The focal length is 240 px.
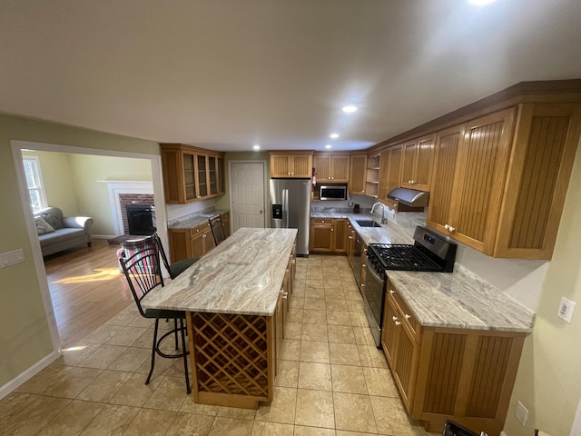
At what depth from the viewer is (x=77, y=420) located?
1.72 meters

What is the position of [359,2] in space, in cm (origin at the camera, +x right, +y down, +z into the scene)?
(19, -59, 65)

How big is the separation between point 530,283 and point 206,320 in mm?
2186

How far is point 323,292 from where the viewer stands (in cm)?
354

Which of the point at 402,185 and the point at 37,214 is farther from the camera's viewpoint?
the point at 37,214

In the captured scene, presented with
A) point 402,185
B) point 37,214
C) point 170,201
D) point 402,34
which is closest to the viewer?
point 402,34

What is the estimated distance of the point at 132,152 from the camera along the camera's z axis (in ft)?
10.7

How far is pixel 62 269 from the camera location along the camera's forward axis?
14.2ft

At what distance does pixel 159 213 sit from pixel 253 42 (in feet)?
12.0

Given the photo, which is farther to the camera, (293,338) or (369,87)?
(293,338)

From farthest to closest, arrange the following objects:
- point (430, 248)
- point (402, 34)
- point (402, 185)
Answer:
point (402, 185) → point (430, 248) → point (402, 34)

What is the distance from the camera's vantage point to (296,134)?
2.90 metres

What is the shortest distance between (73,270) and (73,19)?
5.13 metres

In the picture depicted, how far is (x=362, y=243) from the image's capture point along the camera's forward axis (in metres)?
3.31

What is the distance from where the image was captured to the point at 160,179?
12.5 feet

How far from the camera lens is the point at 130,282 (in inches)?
70.6

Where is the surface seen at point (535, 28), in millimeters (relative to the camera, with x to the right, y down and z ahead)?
(772, -597, 747)

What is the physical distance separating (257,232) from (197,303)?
6.32 ft

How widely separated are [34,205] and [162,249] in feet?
17.7

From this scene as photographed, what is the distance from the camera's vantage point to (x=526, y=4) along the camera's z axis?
2.11ft

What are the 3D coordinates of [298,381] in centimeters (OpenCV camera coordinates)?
(7, 142, 204)

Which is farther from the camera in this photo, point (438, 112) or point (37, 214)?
point (37, 214)

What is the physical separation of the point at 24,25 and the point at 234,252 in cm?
222
